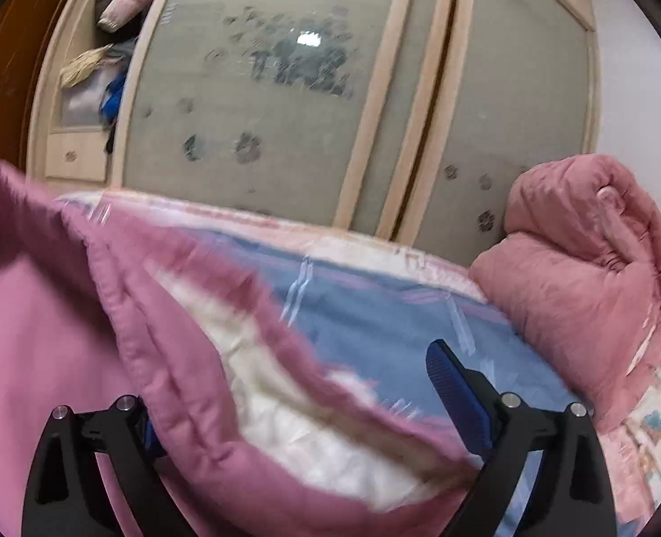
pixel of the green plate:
green plate not visible
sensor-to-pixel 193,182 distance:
75.2 cm
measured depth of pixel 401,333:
40.6 cm
